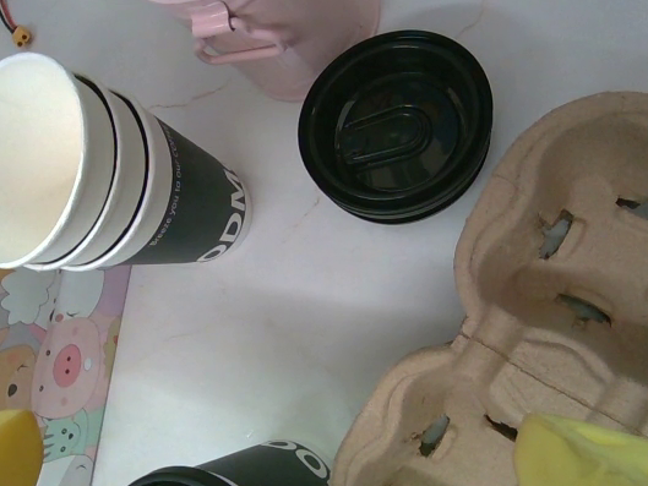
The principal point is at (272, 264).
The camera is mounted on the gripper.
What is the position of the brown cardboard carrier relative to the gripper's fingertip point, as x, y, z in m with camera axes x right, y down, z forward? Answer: (0.124, -0.038, 0.112)
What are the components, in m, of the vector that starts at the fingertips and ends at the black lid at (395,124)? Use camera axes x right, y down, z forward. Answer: (0.060, -0.104, 0.147)
